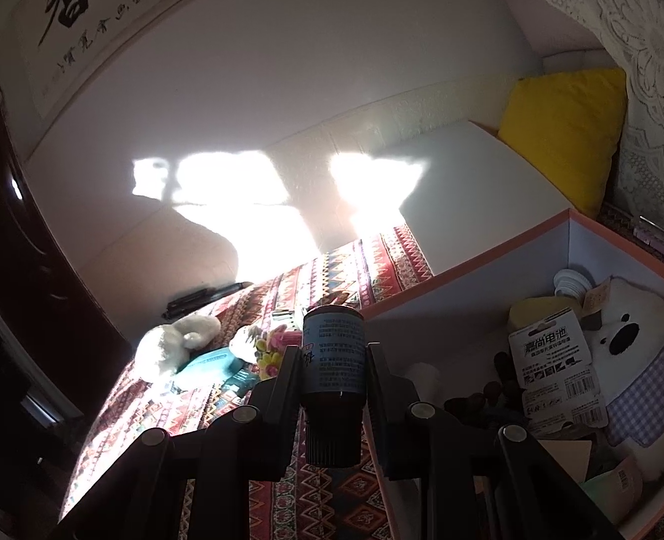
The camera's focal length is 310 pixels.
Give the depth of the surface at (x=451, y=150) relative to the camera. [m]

About 0.619 metres

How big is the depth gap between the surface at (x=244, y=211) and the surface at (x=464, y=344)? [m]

About 0.444 metres

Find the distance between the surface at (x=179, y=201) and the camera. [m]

About 0.756 metres

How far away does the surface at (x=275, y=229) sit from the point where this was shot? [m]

About 0.814 metres

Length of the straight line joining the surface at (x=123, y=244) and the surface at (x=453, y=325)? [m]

About 0.929 metres

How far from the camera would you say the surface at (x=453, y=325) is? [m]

About 0.324 metres

